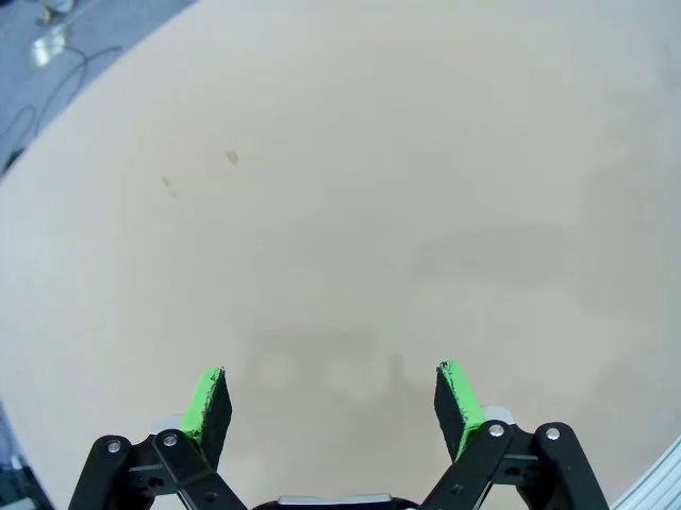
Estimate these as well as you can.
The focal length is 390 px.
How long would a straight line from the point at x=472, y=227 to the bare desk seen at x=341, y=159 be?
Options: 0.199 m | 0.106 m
0.106 m
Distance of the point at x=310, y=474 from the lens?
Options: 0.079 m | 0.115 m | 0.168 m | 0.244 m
0.244 m
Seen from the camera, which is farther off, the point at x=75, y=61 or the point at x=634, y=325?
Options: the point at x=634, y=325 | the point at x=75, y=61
the point at x=75, y=61
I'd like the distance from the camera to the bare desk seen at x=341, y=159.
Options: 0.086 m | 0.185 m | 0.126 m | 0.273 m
0.273 m
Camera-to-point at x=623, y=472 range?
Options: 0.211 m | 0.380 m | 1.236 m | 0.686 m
0.211 m
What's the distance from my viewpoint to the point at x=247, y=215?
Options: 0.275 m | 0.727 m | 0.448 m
0.275 m
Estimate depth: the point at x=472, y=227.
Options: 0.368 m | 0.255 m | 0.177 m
0.255 m
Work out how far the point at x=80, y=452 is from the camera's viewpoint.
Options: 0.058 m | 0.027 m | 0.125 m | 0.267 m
0.267 m
